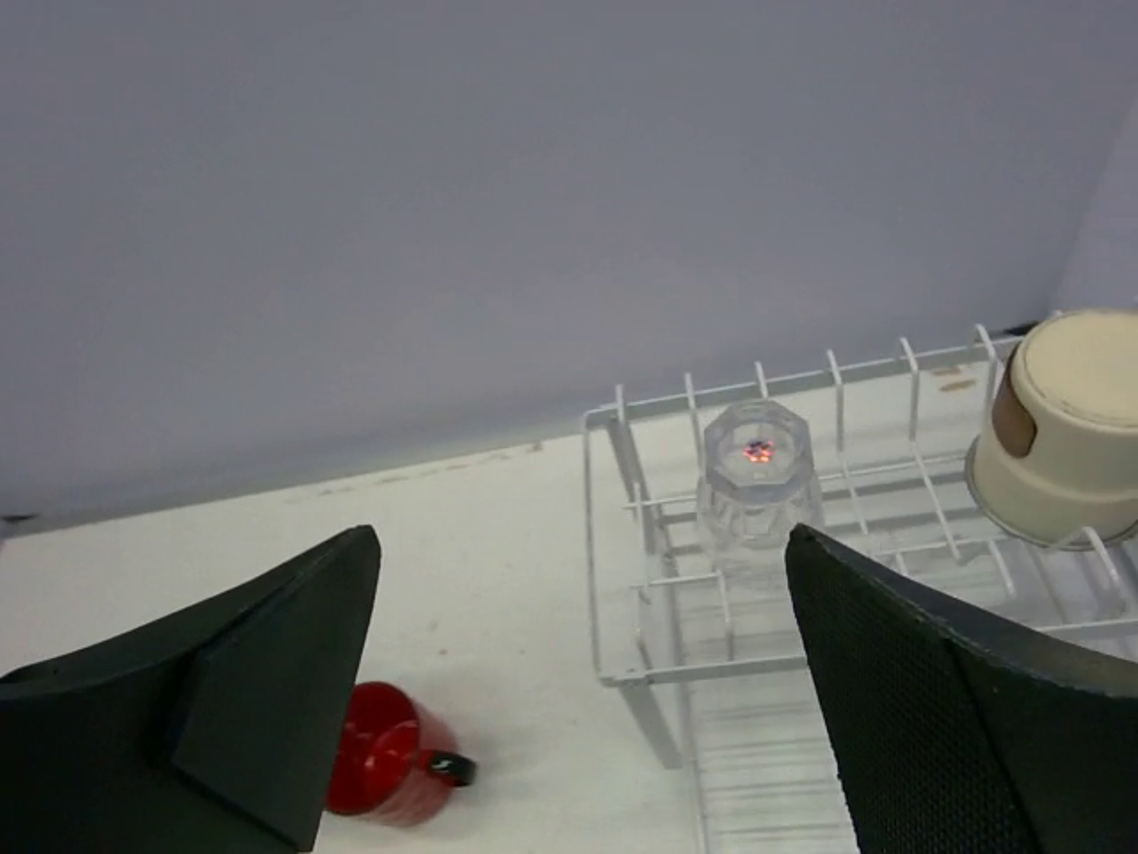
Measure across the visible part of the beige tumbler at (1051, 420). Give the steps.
True span ≈ 10.3 cm
Endpoints: (1051, 317), (1051, 547)
Span in the image = 547 - 317 = 230 px
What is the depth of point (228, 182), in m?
0.49
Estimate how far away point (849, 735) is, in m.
0.11
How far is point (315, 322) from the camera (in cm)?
60.3
